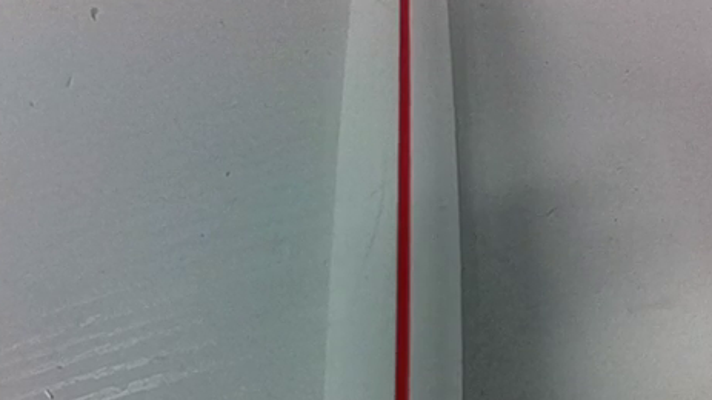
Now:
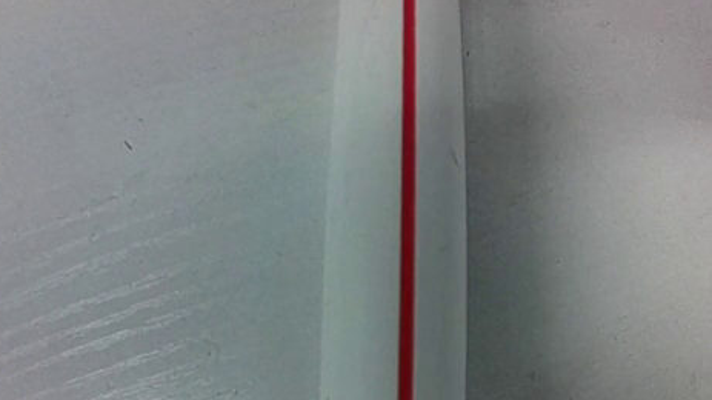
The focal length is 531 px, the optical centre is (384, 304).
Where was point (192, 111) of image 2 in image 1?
[97, 355]
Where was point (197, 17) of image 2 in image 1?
[100, 244]
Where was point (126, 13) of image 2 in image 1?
[37, 235]
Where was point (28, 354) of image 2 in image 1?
out of view
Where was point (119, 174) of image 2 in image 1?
out of view
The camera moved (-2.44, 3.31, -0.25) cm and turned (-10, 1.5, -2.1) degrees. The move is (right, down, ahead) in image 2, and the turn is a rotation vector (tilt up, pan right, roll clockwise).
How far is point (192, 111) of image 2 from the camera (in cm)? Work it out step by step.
Same point in image 1: (97, 355)
Lens distortion: too large to triangulate
Depth ≈ 10.7 cm
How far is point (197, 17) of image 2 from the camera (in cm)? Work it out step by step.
Same point in image 1: (100, 244)
Lens distortion: too large to triangulate
Depth ≈ 11.0 cm
